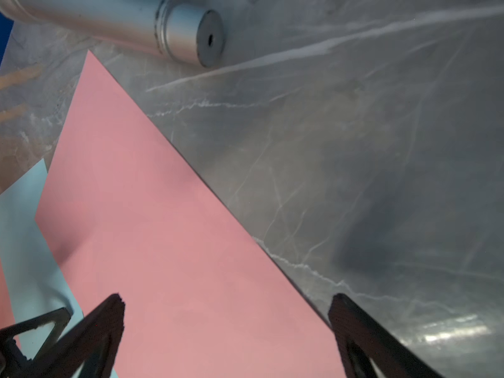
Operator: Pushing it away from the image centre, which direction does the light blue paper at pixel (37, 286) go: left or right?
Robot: left
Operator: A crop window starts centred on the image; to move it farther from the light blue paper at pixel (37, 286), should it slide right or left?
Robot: right
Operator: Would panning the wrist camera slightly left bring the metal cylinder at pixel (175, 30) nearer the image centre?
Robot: yes
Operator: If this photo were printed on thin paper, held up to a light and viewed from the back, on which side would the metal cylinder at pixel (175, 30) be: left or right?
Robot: right
